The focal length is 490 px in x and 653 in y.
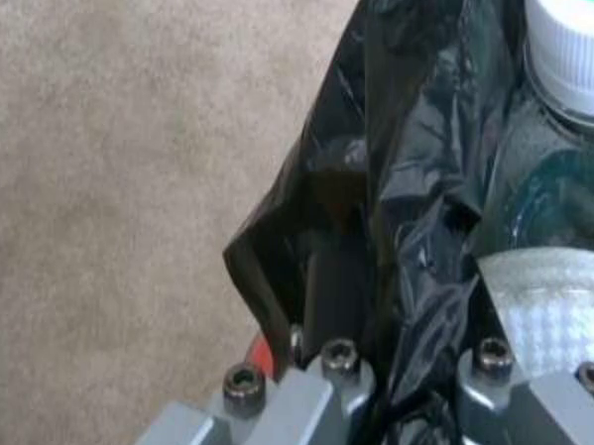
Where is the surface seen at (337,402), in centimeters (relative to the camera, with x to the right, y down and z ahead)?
(0.7, 2.3, 8.2)

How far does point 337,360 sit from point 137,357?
1.449 ft

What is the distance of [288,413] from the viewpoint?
76 mm

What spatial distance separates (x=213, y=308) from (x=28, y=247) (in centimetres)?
18.4

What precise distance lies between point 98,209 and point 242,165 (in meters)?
0.18

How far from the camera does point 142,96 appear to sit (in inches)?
23.99

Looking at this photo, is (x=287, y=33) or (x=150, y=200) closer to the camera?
(x=150, y=200)

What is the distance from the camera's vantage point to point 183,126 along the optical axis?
2.020 feet

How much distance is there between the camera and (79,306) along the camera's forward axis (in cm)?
48.9

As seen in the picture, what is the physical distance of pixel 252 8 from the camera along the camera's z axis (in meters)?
0.74

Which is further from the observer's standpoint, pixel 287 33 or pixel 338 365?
pixel 287 33

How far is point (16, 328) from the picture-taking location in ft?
1.51

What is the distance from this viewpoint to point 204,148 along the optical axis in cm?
61.7

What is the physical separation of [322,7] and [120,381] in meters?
0.55

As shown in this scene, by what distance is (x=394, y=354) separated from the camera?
0.09 m

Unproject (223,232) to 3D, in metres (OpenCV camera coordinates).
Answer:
(-0.084, 0.009, 0.584)

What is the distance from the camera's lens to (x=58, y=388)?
1.492ft

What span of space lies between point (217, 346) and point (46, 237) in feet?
0.61

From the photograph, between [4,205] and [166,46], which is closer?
[4,205]

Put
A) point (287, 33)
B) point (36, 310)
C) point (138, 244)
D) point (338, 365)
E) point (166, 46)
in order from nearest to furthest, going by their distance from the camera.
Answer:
point (338, 365)
point (36, 310)
point (138, 244)
point (166, 46)
point (287, 33)

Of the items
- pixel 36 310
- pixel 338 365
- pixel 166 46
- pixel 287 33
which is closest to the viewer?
pixel 338 365

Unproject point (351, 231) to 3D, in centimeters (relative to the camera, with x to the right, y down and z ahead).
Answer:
(1.2, 0.1, 10.7)
